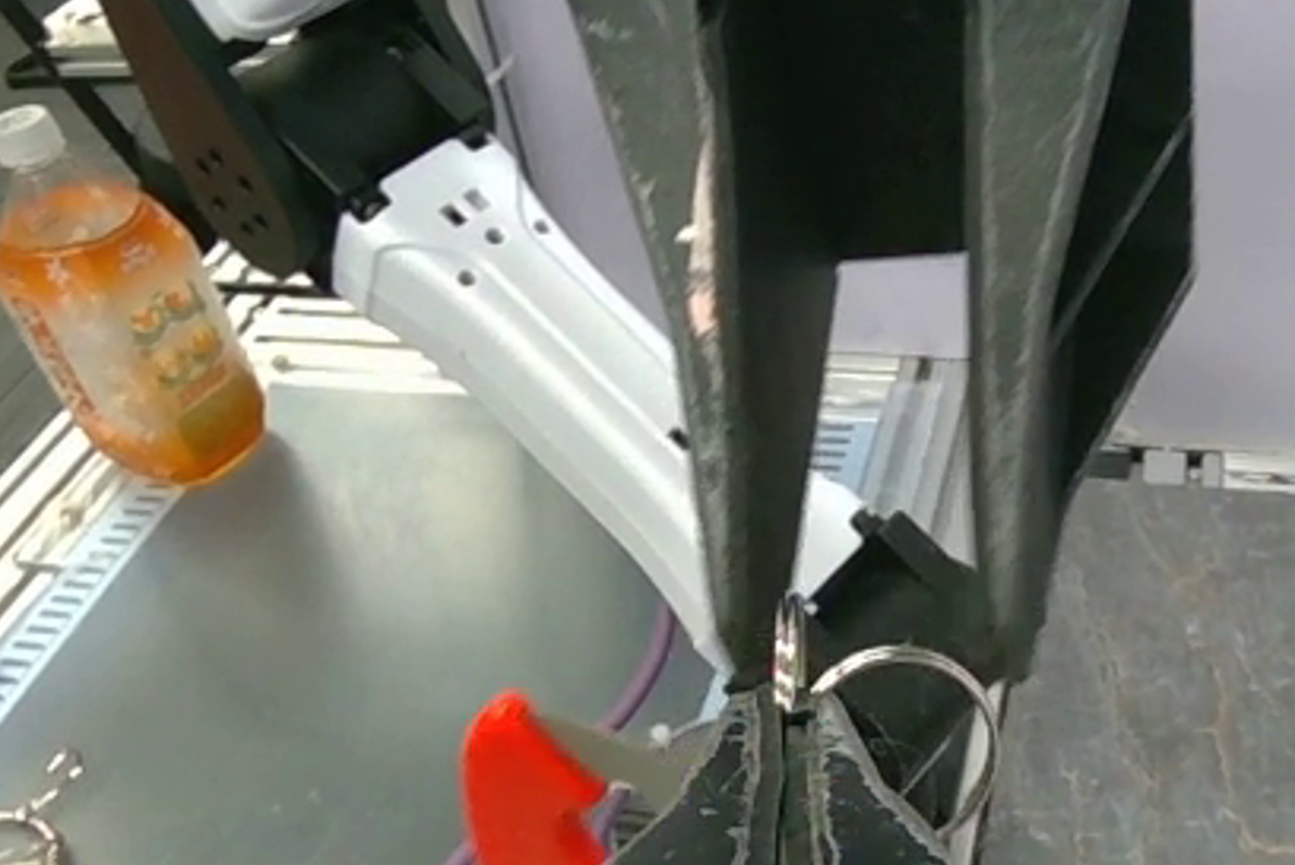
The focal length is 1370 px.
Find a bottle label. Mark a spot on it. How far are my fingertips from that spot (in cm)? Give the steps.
Where the fingertips would meet: pixel (786, 720), depth ≈ 15.0 cm
Bottle label: pixel (156, 340), depth ≈ 68.5 cm
Forward = object depth − fingertip depth = 68.5 − 15.0 = 53.5 cm
Right of the fingertips ≈ -32.2 cm
Down from the fingertips ≈ -13.0 cm
Total distance = √(forward² + right² + down²) = √(53.5² + (-32.2)² + (-13.0)²) = 63.8 cm
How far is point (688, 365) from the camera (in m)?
0.16
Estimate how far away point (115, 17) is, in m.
0.42
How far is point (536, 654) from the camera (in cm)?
63.5
